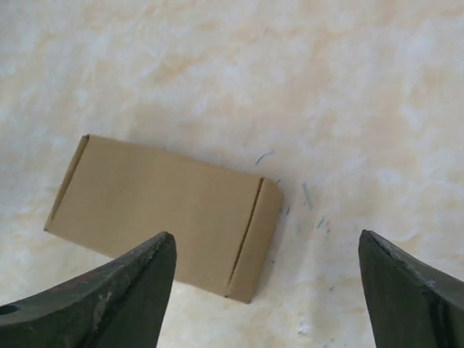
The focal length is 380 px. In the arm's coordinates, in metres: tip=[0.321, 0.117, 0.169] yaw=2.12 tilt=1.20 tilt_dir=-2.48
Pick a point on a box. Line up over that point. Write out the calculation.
Box: pixel (140, 191)
Going straight down, the gripper lands at: (324, 274)
Error right in the image ≈ -0.138 m
Error up in the image ≈ 0.063 m
Image right, in the arm's axes = (cos(yaw), sin(yaw)) = (cos(2.12), sin(2.12)) = (-0.522, 0.853)
Image up, in the arm's axes = (-sin(yaw), cos(yaw)) = (-0.853, -0.522)
Move = error right × image right + error up × image up = -0.138 × (-0.522, 0.853) + 0.063 × (-0.853, -0.522) = (0.018, -0.151) m
Target = tip + move = (0.321, 0.117) + (0.018, -0.151) = (0.339, -0.034) m
Length of the move = √(0.018² + (-0.151)²) = 0.152 m
Lined up before moving (within 0.02 m)? 0.152 ≥ 0.02, so no
